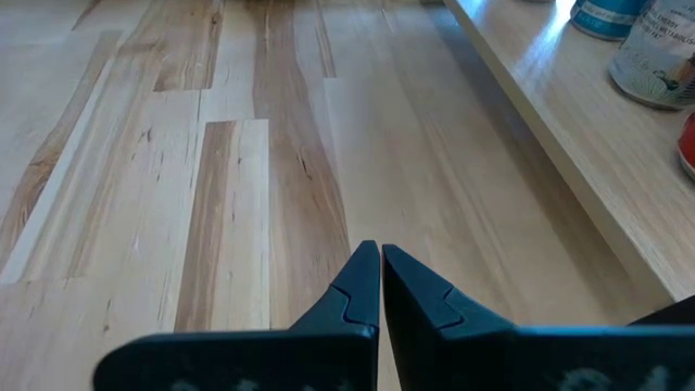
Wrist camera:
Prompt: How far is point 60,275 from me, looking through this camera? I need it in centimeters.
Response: 17.5 cm

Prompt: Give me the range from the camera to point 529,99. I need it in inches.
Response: 8.4 in

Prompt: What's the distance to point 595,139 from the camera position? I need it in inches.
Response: 7.6 in

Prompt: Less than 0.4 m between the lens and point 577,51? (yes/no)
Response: Yes

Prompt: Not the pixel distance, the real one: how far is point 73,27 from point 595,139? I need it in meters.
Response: 0.427 m

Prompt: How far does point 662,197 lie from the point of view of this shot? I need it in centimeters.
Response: 16.9 cm

